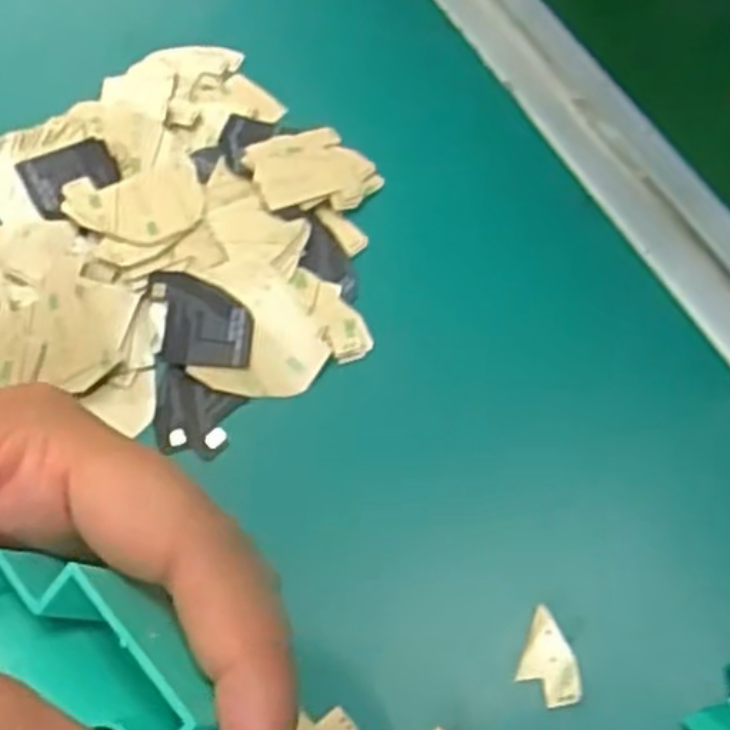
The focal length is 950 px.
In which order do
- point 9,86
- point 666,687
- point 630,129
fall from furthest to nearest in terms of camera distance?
1. point 9,86
2. point 630,129
3. point 666,687

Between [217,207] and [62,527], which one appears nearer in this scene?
[62,527]

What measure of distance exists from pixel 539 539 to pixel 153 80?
0.750 ft

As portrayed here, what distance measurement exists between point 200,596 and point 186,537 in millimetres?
10

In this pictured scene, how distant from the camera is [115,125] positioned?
35.5 cm

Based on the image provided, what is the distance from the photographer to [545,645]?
0.269 meters

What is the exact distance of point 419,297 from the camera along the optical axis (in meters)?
0.369

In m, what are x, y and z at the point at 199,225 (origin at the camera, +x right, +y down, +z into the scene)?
(-0.057, -0.048, 0.330)

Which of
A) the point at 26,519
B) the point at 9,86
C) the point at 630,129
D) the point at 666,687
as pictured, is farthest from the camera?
the point at 9,86

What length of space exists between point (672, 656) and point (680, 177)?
169mm

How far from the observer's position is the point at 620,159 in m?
0.346

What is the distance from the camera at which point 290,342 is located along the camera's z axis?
1.030 ft

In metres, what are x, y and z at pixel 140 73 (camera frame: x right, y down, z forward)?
(-0.088, -0.114, 0.375)

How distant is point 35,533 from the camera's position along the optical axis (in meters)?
0.178

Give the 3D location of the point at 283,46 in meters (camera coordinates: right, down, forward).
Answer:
(-0.034, -0.132, 0.392)

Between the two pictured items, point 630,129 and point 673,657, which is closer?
point 673,657

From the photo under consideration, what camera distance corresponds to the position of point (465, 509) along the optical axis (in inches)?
14.18

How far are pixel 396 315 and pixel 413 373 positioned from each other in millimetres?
24

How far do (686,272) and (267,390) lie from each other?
0.148 m

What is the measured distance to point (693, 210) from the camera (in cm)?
33.4

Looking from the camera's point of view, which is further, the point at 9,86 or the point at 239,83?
the point at 9,86

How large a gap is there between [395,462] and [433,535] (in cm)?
3.1

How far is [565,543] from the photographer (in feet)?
1.129
